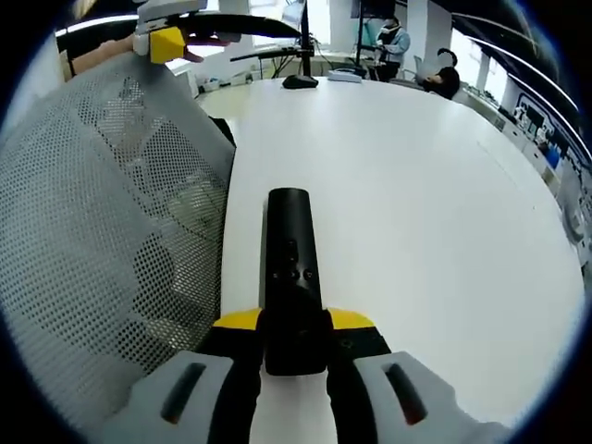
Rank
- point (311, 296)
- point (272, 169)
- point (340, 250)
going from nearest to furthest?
point (311, 296) < point (340, 250) < point (272, 169)

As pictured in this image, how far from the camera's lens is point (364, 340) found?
0.236 ft

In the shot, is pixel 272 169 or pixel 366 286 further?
pixel 272 169

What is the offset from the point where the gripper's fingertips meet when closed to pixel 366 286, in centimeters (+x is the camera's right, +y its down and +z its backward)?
(4.4, -0.6, -0.9)

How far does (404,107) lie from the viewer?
1.267ft

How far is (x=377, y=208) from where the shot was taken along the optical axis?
0.601 ft

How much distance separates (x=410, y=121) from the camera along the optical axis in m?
0.326

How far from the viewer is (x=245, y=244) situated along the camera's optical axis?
164 millimetres

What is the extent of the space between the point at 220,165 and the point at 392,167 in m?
0.225

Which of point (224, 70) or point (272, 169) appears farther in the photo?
point (224, 70)

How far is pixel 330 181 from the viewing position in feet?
0.683

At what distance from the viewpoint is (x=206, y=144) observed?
0.219 m

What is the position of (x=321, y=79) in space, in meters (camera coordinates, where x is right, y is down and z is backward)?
(0.096, -0.510, -0.555)

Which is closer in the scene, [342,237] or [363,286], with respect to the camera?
[363,286]

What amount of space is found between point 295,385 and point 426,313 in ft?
0.370

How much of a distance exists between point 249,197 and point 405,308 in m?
0.179

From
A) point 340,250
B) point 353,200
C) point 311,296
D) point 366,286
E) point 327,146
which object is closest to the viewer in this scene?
point 311,296

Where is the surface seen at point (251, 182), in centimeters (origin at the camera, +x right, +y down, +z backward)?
(-4.9, -4.4, -21.3)

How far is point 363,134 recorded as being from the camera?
0.276 metres

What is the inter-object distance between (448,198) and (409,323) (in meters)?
0.168

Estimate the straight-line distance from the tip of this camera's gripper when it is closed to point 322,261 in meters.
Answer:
0.036

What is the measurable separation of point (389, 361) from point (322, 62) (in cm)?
258.5

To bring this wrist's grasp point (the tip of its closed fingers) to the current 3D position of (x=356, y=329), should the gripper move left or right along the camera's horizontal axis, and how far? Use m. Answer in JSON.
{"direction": "right", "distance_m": 0.019}

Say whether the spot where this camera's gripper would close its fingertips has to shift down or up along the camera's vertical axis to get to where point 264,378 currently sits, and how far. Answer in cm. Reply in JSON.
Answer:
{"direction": "down", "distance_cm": 5.0}

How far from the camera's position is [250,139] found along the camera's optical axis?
0.912 feet

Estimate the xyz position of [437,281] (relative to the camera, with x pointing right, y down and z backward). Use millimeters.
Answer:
(125, 52, -131)

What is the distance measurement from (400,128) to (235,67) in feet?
15.344
